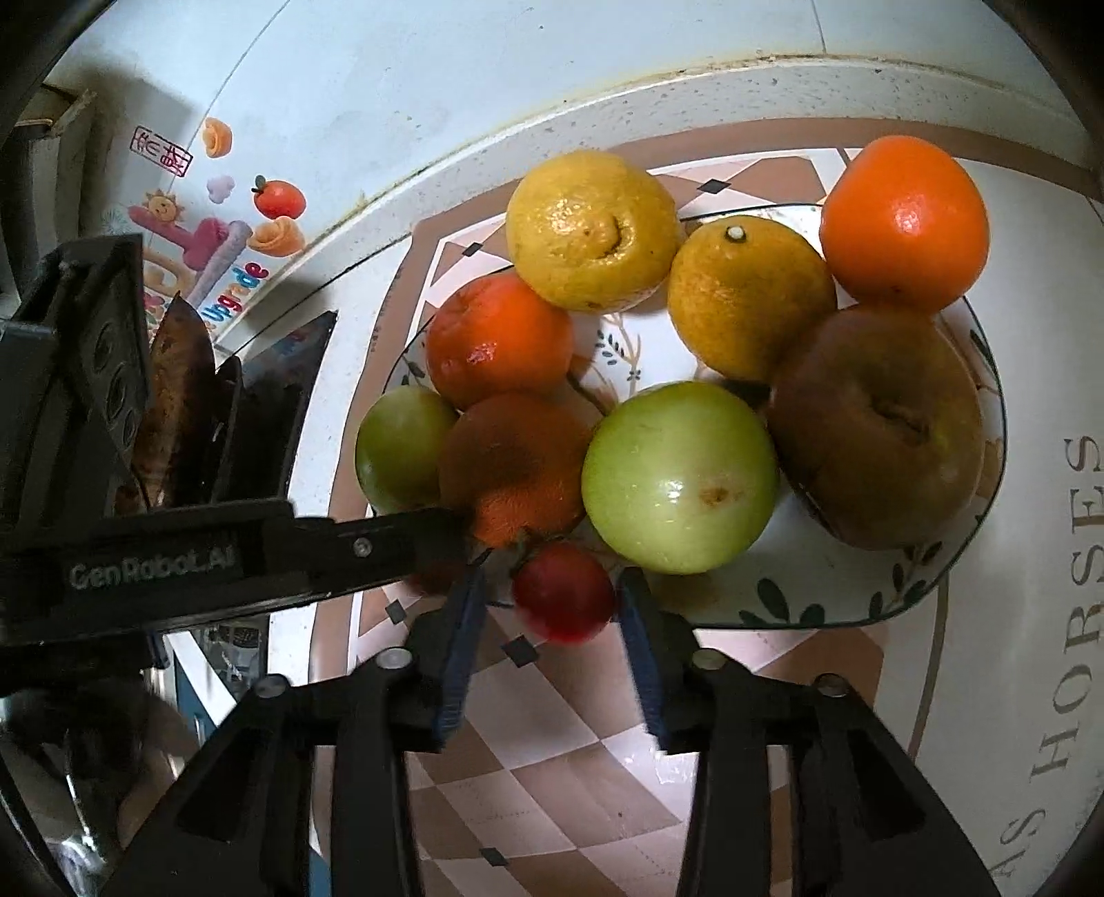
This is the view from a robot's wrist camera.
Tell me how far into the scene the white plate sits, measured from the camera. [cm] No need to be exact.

11 centimeters

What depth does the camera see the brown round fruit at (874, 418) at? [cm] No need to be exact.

7 centimeters

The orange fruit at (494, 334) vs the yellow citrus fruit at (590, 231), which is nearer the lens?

The yellow citrus fruit

